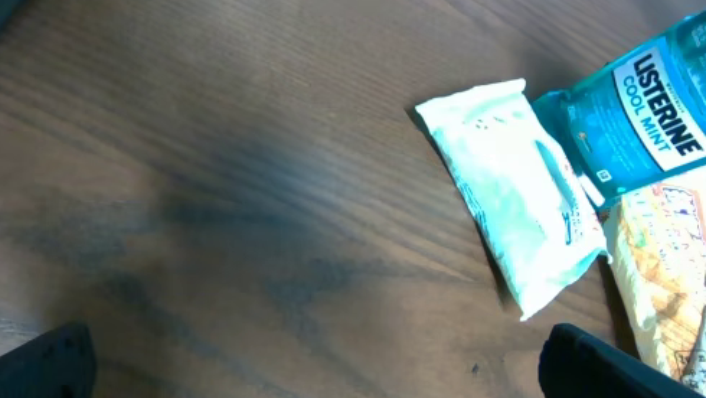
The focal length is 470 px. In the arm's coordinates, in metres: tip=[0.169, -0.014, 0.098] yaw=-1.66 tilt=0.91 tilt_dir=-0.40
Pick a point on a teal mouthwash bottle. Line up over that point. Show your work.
Teal mouthwash bottle: pixel (667, 111)
Spot straight below the gripper: (213, 363)
Offset right in the picture: about 0.192 m
Offset up in the picture: about 0.115 m
Picture right, in the arm's axes = (cos(yaw), sin(yaw)) = (cos(-1.66), sin(-1.66)) = (-0.089, -0.996)
Picture up, in the arm's axes = (-sin(yaw), cos(yaw)) = (0.996, -0.089)
Move = offset right * picture right + offset up * picture up = 0.192 * (-0.089, -0.996) + 0.115 * (0.996, -0.089) = (0.097, -0.201) m
Target = tip + move = (0.169, -0.014) + (0.097, -0.201) = (0.266, -0.215) m
Distance to move = sqrt(0.097^2 + (-0.201)^2) = 0.223 m
Lined up to begin with (within 0.02 m)? 0.223 >= 0.02, so no
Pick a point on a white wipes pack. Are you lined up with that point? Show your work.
White wipes pack: pixel (507, 163)
Spot straight below the gripper: (213, 363)
Offset right in the picture: about 0.136 m
Offset up in the picture: about 0.098 m
Picture right, in the arm's axes = (cos(yaw), sin(yaw)) = (cos(-1.66), sin(-1.66)) = (-0.089, -0.996)
Picture up, in the arm's axes = (-sin(yaw), cos(yaw)) = (0.996, -0.089)
Move = offset right * picture right + offset up * picture up = 0.136 * (-0.089, -0.996) + 0.098 * (0.996, -0.089) = (0.086, -0.144) m
Target = tip + move = (0.169, -0.014) + (0.086, -0.144) = (0.255, -0.158) m
Distance to move = sqrt(0.086^2 + (-0.144)^2) = 0.168 m
Lined up (within 0.02 m)? 0.168 >= 0.02, so no
